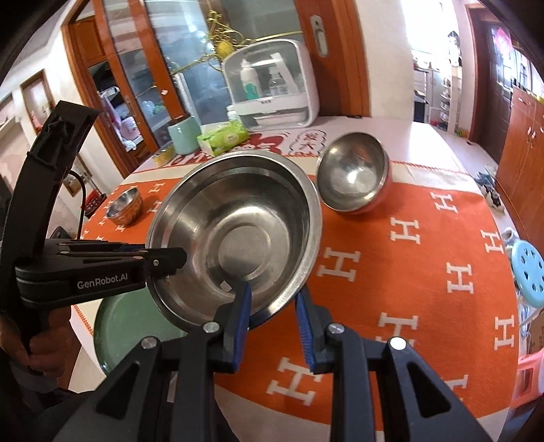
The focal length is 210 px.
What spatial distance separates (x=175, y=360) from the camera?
2.45 inches

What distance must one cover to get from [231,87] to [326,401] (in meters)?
0.749

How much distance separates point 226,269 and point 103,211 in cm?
68.5

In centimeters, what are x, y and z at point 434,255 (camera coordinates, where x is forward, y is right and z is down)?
(21.5, 21.5, 2.8)

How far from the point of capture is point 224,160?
180mm

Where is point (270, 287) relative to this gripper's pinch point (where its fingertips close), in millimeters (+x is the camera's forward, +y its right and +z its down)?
(33, -3, 6)

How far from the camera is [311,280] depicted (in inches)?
9.55

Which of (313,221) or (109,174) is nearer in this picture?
(313,221)

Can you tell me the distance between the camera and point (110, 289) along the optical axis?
3.04 inches

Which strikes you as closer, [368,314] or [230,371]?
[230,371]

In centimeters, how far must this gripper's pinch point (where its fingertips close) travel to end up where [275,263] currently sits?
4.6

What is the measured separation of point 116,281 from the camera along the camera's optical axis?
81 mm

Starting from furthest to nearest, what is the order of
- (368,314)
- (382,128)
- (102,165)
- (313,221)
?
(102,165), (382,128), (368,314), (313,221)

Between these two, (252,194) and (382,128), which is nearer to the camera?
(252,194)

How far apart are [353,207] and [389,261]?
0.084 meters

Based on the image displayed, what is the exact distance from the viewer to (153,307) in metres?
0.235

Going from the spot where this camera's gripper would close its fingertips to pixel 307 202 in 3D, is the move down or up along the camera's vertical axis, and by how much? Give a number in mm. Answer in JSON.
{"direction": "up", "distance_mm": 58}

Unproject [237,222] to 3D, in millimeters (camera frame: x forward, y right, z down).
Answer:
(204, -35, -12)

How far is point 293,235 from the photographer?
168 millimetres

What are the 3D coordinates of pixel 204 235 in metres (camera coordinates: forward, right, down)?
(0.203, -0.069, 0.001)

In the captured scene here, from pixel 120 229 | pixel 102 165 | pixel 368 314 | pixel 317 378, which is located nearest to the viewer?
pixel 317 378

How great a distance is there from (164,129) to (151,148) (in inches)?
7.26

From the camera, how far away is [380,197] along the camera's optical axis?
9.16 inches

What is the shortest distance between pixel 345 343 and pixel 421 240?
24.8 cm

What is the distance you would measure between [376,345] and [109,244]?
0.211 m

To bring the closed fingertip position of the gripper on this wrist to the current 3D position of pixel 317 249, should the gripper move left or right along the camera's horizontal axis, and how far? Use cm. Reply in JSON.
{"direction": "right", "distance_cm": 2.5}

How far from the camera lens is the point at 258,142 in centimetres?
55.7
